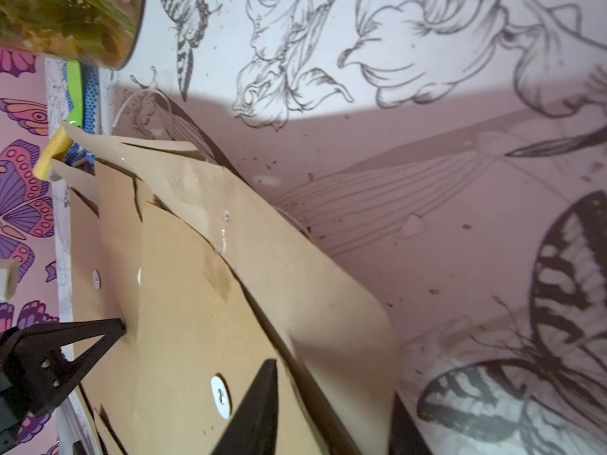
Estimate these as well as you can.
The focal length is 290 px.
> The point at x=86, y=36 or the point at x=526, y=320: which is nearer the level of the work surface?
the point at x=526, y=320
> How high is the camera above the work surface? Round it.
about 4 in
